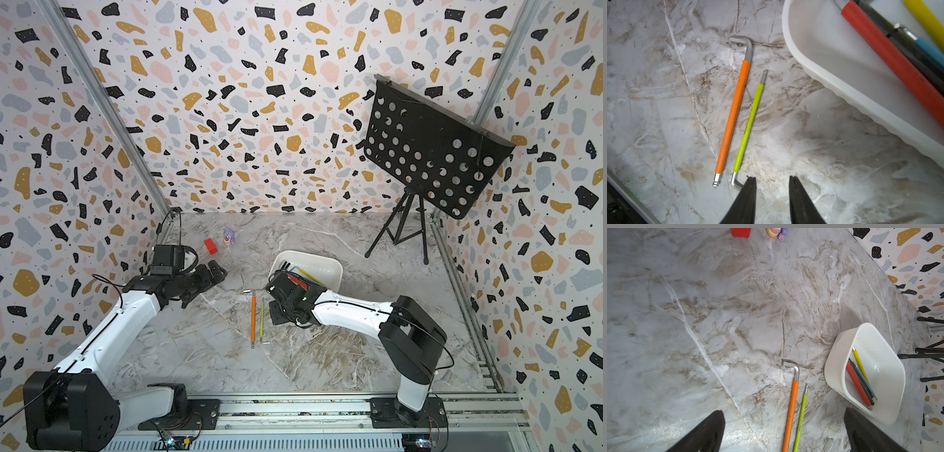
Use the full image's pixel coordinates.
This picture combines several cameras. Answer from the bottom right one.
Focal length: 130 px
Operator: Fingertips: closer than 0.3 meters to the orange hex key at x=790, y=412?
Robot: yes
